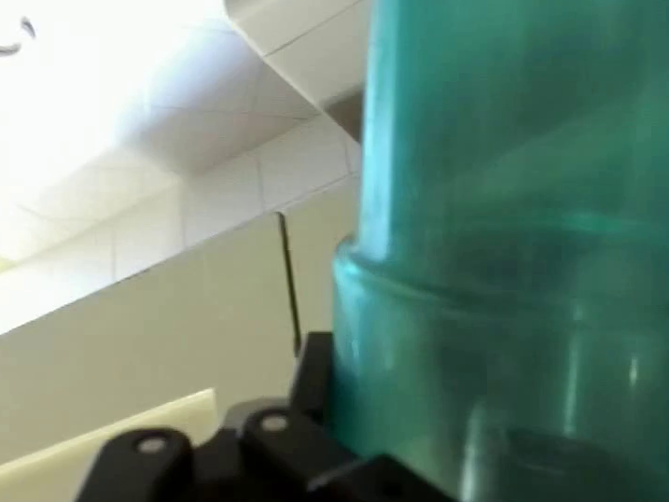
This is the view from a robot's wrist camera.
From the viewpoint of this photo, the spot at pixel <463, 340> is 13.4cm away.
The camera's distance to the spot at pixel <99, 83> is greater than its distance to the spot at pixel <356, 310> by 54.3cm.
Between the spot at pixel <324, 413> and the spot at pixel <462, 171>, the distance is 5.6cm.
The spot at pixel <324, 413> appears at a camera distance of 12.9cm.
